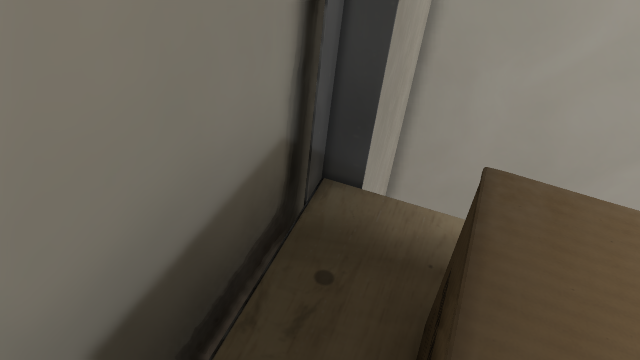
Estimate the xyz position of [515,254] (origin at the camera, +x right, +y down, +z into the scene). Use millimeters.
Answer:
(70, 27, 168)

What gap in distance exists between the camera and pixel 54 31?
122mm

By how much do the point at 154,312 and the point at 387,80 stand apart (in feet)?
1.952

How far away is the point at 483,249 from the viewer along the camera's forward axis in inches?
6.62

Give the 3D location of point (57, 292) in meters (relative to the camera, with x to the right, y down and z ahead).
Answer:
(-0.085, 0.036, 0.151)

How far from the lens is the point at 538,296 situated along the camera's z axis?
0.501ft

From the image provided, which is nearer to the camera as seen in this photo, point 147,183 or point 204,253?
point 147,183

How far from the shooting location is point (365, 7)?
308mm

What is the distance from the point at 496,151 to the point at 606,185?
0.269 m

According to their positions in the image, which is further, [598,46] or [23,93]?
[598,46]

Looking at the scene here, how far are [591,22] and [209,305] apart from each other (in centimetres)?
101.2

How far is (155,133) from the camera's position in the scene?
17.8 cm

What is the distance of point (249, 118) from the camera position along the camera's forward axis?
260mm

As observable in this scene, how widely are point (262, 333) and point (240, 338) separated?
0.50 inches

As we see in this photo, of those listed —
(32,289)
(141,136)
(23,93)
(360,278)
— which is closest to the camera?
(23,93)

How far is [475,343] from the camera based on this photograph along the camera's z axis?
0.136 m

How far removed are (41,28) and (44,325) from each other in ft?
0.302

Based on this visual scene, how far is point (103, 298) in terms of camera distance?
0.176 meters

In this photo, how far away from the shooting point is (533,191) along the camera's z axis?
0.200 metres

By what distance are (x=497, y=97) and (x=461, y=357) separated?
3.565ft

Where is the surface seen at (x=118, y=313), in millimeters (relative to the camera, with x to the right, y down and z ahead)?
(-81, 54, 189)

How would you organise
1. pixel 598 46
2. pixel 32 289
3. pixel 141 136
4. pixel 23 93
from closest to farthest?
pixel 23 93 → pixel 32 289 → pixel 141 136 → pixel 598 46

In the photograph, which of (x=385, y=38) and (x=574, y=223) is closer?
(x=574, y=223)
